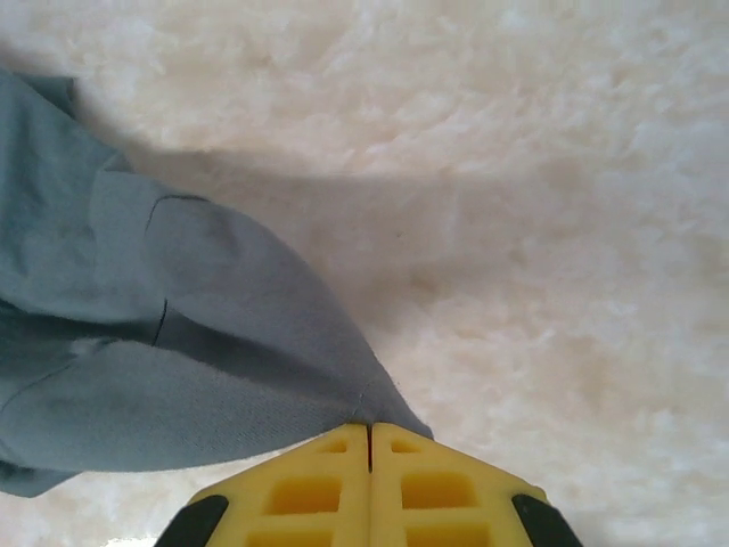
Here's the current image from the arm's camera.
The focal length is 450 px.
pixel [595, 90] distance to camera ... 328 mm
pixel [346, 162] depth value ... 328 mm
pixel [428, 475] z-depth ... 71 mm
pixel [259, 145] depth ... 335 mm
